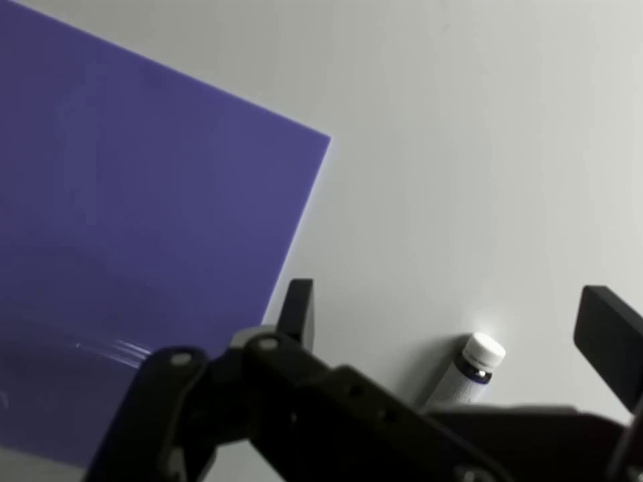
Which lies at the greater depth: the spot at x=155, y=82 or the spot at x=440, y=416?
the spot at x=155, y=82

What is the distance between the camera and the spot at x=222, y=52?
248 mm

Please determine how far apart the spot at x=207, y=119 and the spot at x=607, y=367 are.
211 mm

The spot at x=135, y=68 closer than 100 mm to the lens?
no

Does the spot at x=503, y=21 sit beyond the 100 mm mark from the camera?
yes

What depth would a depth sensor at the camera report for the spot at x=207, y=119?
259 mm

Please give distance of the spot at x=440, y=416 from the spot at x=503, y=21.
217 mm

Find the distance between the spot at x=135, y=68 and the spot at x=155, y=82.
11 mm

